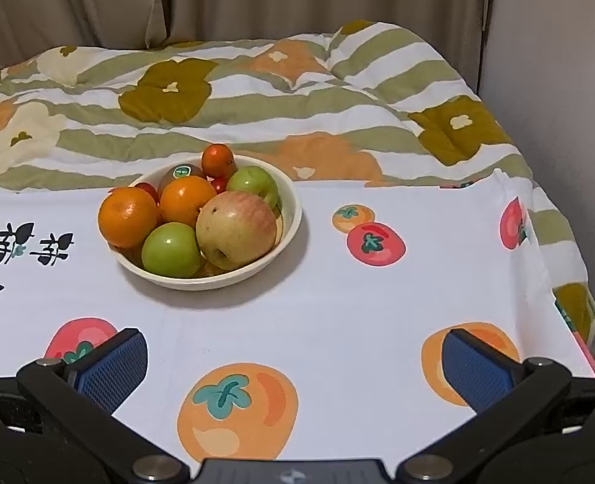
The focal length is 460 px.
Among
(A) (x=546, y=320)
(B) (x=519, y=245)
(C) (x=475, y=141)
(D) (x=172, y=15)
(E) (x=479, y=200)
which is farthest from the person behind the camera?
(D) (x=172, y=15)

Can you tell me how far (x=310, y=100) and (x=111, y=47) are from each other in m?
0.781

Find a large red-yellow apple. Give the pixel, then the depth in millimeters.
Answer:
[236, 227], 383 millimeters

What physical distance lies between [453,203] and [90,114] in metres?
0.893

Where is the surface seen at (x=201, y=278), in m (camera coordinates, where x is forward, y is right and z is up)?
(0.420, -0.088, -0.034)

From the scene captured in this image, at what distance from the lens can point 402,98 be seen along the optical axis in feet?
3.510

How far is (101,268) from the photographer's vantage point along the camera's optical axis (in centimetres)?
44.2

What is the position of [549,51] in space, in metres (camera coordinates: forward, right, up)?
(0.986, 0.651, 0.482)

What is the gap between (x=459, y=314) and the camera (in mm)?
396

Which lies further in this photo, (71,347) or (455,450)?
(71,347)

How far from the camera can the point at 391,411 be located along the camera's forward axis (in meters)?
0.331

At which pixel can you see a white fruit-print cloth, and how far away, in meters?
(346, 301), 0.411 meters

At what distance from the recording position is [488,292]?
16.26 inches

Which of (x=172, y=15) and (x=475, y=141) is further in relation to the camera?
(x=172, y=15)

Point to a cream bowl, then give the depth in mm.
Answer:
[292,221], 443 mm

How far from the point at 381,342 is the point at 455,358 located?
0.262 meters

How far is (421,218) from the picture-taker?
0.491m

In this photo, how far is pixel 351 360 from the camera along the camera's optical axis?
14.43 inches

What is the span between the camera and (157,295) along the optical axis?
418 mm

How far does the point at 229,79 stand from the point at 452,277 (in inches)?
30.48
